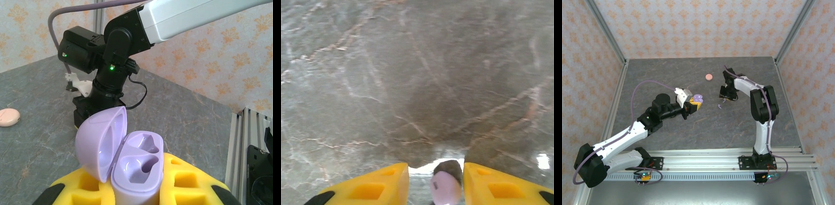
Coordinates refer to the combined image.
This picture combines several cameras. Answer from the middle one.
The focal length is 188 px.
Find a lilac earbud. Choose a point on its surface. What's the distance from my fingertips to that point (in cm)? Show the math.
Where the fingertips would meet: at (436, 171), depth ~ 9.3 cm
Lilac earbud: at (446, 188), depth ~ 9.0 cm
Forward = object depth - fingertip depth = 9.0 - 9.3 = -0.3 cm
Right of the fingertips ~ 0.5 cm
Down from the fingertips ~ 0.7 cm
Straight-line distance = sqrt(forward**2 + right**2 + down**2) = sqrt((-0.3)**2 + 0.5**2 + 0.7**2) = 0.9 cm
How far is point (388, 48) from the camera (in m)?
0.082
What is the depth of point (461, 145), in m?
0.089
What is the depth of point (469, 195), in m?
0.079
